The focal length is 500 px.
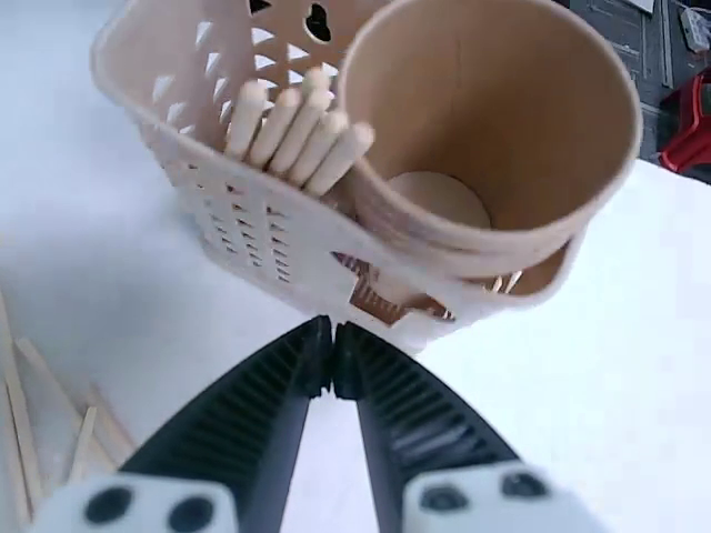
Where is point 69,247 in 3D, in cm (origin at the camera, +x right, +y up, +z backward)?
(-16.5, 0.7, -29.9)

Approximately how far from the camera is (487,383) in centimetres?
29.9

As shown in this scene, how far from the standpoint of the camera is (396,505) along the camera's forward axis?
0.255 feet

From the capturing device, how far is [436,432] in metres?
0.091

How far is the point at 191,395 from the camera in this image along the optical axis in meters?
0.269

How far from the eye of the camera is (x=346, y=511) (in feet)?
0.839

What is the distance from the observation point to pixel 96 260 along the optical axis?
297 mm

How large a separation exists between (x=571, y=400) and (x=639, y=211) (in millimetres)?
167

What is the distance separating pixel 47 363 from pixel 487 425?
25.2 centimetres

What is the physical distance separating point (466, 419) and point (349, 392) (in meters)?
0.036

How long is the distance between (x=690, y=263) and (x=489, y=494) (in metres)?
0.371

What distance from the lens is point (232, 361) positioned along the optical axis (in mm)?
281

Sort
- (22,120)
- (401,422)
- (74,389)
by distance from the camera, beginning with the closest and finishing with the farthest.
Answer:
(401,422)
(74,389)
(22,120)

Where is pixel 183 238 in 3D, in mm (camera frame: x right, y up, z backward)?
(-102, 13, -313)

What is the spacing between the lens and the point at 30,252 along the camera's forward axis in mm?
293

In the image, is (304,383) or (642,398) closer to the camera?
(304,383)

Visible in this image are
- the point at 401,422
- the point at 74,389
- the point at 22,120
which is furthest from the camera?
the point at 22,120

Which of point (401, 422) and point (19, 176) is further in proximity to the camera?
point (19, 176)

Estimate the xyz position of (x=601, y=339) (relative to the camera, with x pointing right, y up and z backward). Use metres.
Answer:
(0.163, -0.052, -0.327)

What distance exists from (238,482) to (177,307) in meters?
0.224

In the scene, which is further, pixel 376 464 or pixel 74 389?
pixel 74 389

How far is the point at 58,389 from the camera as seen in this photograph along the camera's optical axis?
0.852ft

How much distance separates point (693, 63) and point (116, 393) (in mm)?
2008
